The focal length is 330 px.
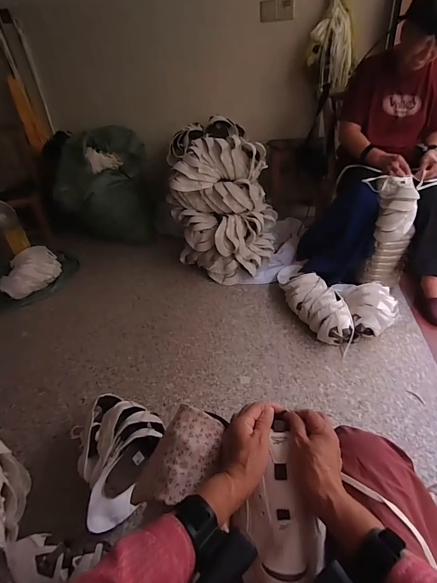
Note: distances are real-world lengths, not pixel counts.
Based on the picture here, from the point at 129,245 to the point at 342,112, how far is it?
4.088 feet

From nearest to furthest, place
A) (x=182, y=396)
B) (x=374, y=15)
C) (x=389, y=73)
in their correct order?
1. (x=182, y=396)
2. (x=389, y=73)
3. (x=374, y=15)

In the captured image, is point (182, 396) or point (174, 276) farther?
point (174, 276)

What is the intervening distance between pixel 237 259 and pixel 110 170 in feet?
2.79

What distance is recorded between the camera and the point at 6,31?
179.4 cm

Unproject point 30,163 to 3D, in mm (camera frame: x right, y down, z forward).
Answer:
(-1092, -741, 1890)

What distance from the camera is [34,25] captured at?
1.76m

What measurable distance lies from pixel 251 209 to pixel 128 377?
2.903 ft

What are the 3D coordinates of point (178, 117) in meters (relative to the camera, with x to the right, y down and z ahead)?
(-0.269, -1.178, 2.199)

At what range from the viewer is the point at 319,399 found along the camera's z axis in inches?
40.20

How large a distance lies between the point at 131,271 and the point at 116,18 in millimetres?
1539

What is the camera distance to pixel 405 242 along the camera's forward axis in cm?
123.6

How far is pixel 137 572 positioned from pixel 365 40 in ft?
6.91

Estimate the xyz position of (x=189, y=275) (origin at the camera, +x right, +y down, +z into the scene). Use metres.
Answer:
(-0.139, -0.077, 1.564)

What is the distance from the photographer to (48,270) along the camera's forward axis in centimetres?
148.9

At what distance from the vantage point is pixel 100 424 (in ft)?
2.88

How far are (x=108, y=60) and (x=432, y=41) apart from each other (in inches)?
69.10

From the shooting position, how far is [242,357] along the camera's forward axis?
46.14 inches

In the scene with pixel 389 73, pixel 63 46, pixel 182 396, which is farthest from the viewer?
pixel 63 46

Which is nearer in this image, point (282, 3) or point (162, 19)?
point (282, 3)

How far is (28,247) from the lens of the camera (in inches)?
65.56

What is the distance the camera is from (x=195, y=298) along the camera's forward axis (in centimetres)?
144.8

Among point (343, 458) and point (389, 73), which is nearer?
point (343, 458)
